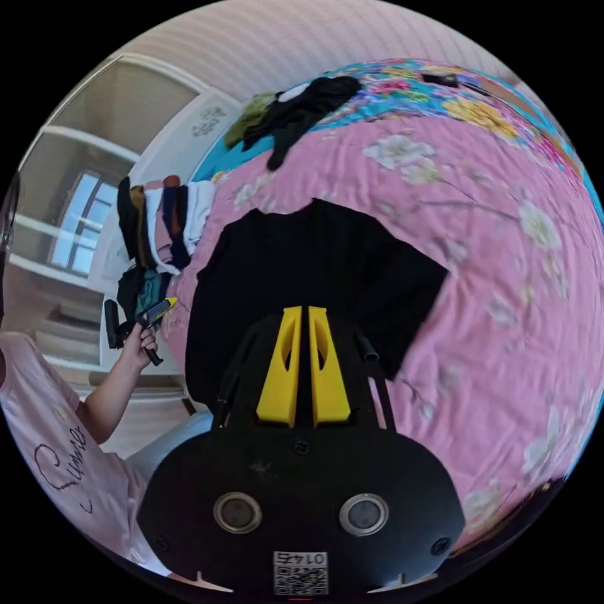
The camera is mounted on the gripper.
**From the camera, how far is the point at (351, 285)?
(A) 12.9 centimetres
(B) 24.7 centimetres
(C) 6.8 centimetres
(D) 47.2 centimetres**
(B) 24.7 centimetres

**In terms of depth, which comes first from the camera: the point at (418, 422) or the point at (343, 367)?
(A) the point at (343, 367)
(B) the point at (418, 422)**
(A) the point at (343, 367)

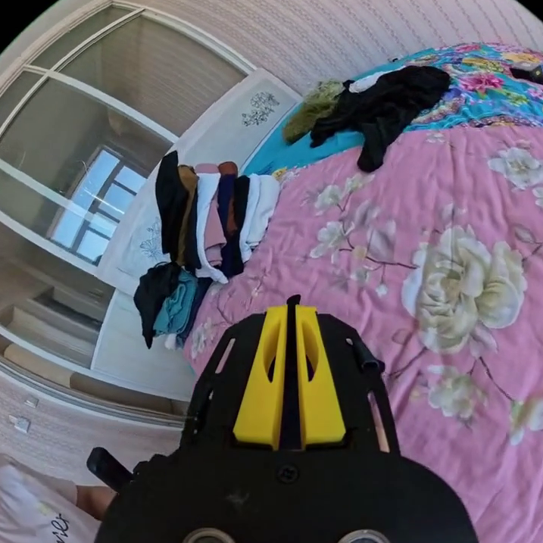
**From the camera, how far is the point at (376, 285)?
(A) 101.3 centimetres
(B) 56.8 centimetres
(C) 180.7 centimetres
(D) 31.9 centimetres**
(D) 31.9 centimetres

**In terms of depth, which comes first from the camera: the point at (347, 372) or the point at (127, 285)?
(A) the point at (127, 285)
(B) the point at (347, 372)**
(B) the point at (347, 372)

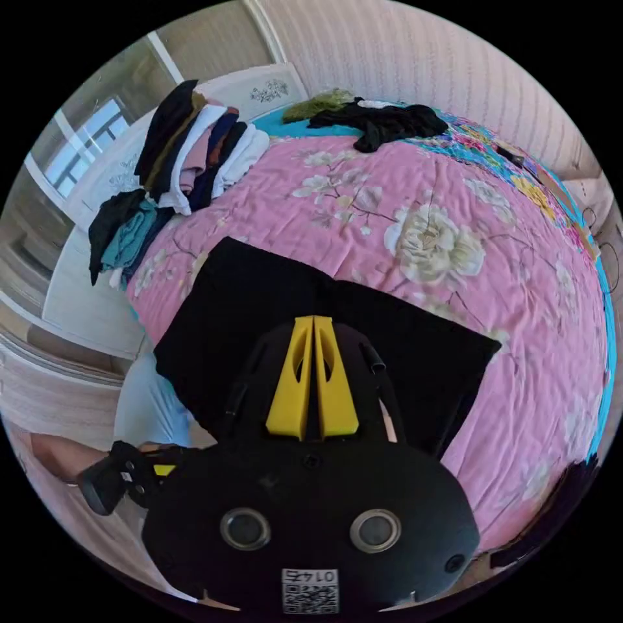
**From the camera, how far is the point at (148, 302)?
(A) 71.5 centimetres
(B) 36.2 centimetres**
(B) 36.2 centimetres

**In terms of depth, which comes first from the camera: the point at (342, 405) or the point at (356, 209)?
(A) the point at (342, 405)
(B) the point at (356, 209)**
(A) the point at (342, 405)

